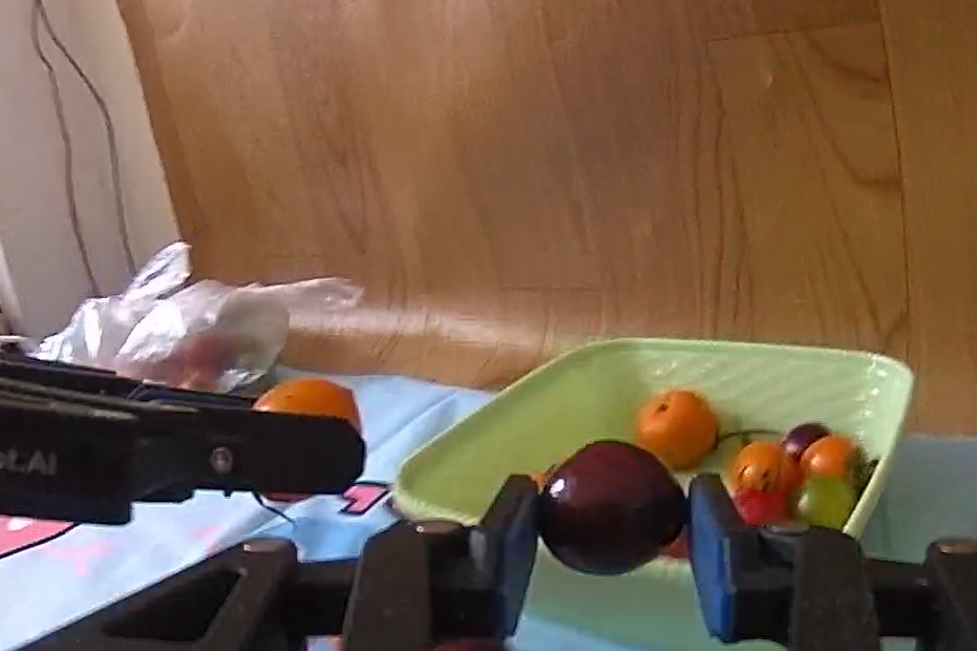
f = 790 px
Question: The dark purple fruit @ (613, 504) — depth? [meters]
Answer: approximately 0.138 m

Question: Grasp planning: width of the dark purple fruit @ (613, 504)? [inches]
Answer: approximately 1.0 in

